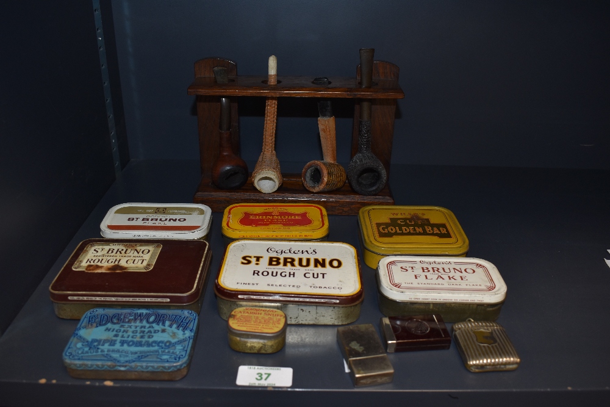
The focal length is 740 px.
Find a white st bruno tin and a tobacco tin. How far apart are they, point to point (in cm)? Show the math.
White st bruno tin: pixel (292, 280), depth: about 64.2 cm
Tobacco tin: pixel (132, 275), depth: about 64.6 cm
Difference in the image plane: about 14.0 cm
Depth difference = 64.6 - 64.2 = 0.4 cm
Total distance = sqrt(difference in the image plane^2 + depth difference^2) = sqrt(14.0^2 + 0.4^2) = 14.0 cm
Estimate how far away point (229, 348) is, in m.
0.612
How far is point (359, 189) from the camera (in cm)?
80.6
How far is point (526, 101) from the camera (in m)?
0.905
